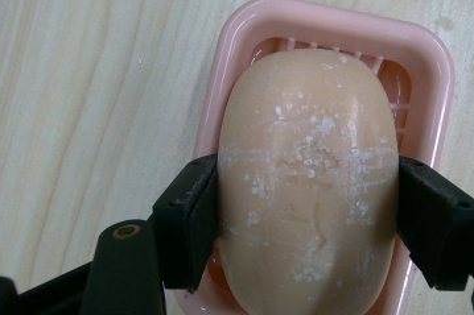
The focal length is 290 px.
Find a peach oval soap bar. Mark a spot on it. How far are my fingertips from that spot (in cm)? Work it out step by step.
Where the fingertips would meet: at (303, 176), depth ≈ 11.4 cm
Peach oval soap bar: at (309, 183), depth ≈ 7.4 cm
Ahead = object depth − fingertip depth = 7.4 − 11.4 = -4.0 cm
Right of the fingertips ≈ -0.2 cm
Down from the fingertips ≈ -0.1 cm
Straight-line distance = √(ahead² + right² + down²) = √((-4.0)² + (-0.2)² + (-0.1)²) = 4.0 cm
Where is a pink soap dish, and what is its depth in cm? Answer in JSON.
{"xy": [436, 71], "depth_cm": 10.0}
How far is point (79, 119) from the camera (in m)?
0.133
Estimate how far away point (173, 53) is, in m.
0.132
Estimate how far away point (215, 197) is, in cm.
8.5
